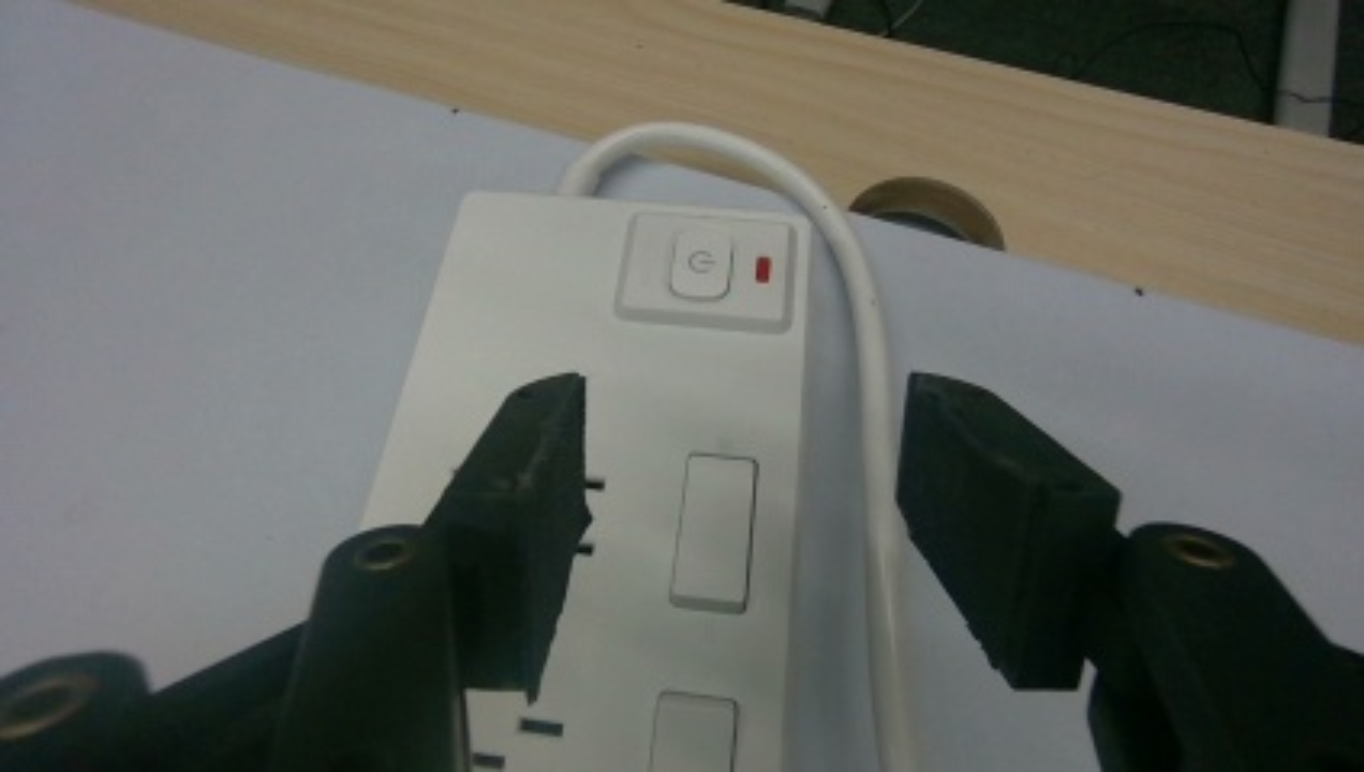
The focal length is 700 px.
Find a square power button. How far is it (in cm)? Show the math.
Position in the image: (709, 265)
Opposite edges: (622, 264), (792, 278)
Apparent size = sqrt((792 - 622)^2 + (278 - 264)^2) = 171 px
True size: about 3.8 cm
Depth = focal length * true size / apparent size = 700 * 3.8 / 171 = 15.6 cm
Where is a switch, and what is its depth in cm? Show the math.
Position in the image: (709, 564)
Opposite edges: (706, 610), (725, 457)
Apparent size = sqrt((725 - 706)^2 + (610 - 457)^2) = 154 px
True size: about 2.9 cm
Depth = focal length * true size / apparent size = 700 * 2.9 / 154 = 13.2 cm
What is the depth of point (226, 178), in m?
0.21
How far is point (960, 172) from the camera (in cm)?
22.7
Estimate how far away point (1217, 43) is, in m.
1.09
